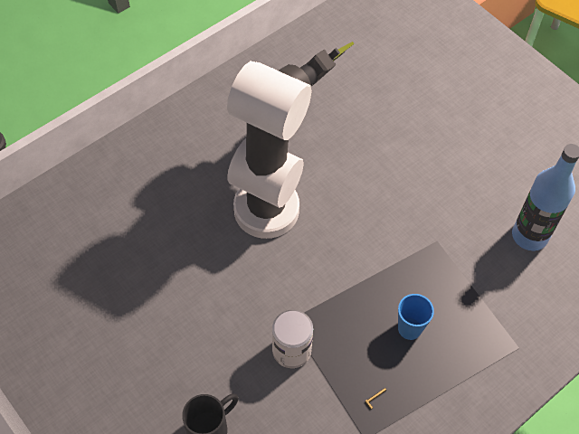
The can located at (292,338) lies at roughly 1.6 m from the camera.
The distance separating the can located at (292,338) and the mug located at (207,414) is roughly 0.2 m.
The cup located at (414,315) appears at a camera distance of 1.7 m.
